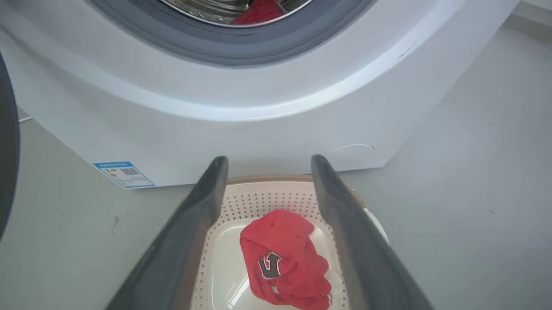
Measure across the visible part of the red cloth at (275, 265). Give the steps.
True span ≈ 12.6 cm
Edge pixels: (247, 272), (319, 255)
Apparent span = √((319 − 247)² + (272 − 255)²) = 74 px
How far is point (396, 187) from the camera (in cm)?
51.3
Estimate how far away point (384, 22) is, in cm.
24.0
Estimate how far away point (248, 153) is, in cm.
40.0
